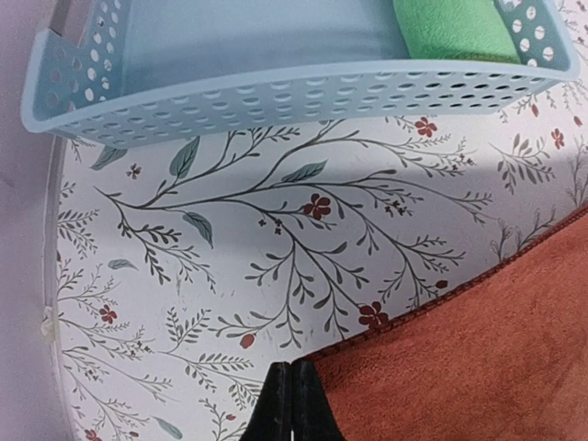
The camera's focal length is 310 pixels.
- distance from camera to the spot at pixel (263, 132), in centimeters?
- 19.2 cm
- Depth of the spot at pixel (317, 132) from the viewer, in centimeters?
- 19.1 cm
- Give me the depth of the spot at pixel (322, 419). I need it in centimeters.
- 6.2 cm
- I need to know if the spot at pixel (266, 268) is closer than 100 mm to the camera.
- no
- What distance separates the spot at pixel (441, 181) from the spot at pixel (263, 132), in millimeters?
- 118 mm
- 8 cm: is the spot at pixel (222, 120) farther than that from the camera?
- yes
